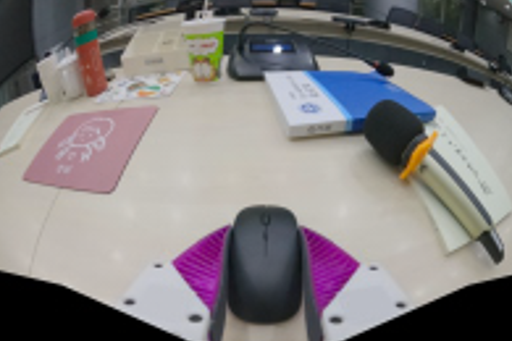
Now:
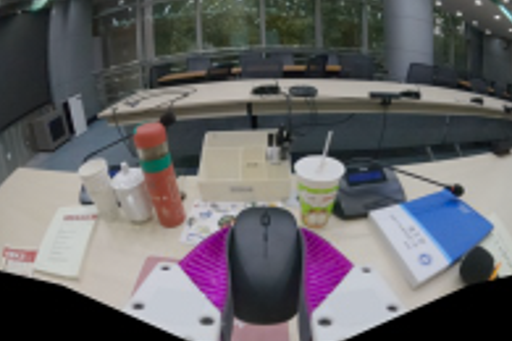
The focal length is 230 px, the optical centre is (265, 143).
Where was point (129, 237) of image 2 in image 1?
[63, 109]
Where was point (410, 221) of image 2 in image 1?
[308, 81]
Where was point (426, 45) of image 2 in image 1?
out of view
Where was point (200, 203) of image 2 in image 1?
[122, 79]
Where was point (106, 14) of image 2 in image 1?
out of view
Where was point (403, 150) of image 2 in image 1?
hidden
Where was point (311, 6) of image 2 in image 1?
out of view
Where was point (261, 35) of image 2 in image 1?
out of view
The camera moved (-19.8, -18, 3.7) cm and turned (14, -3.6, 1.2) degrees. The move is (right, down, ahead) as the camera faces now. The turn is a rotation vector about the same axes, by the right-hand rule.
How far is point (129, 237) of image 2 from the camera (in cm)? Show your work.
Match in image 1: (63, 109)
Lens distortion: too large to triangulate
Depth by eye ≈ 40.9 cm
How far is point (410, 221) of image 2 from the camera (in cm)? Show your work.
Match in image 1: (308, 81)
Lens distortion: too large to triangulate
Depth by eye ≈ 39.3 cm
